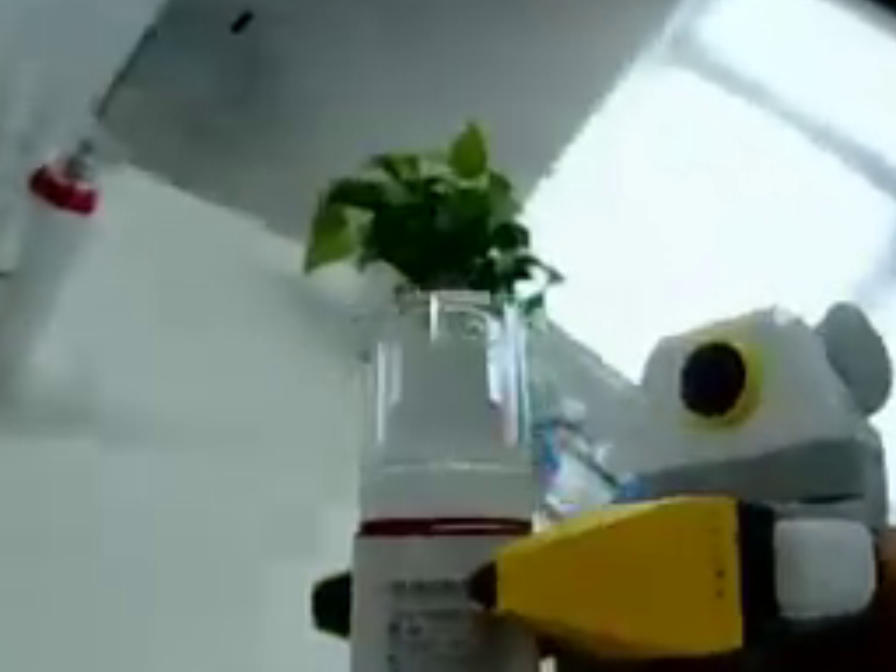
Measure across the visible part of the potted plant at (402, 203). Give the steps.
Actual size ≈ 32.6 cm
Edges: (323, 192), (524, 222)
Size in pixels = √((524 - 323)² + (222 - 192)²) = 203 px
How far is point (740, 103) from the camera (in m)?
2.295
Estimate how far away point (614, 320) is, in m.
2.449
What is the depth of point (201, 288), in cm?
84.5
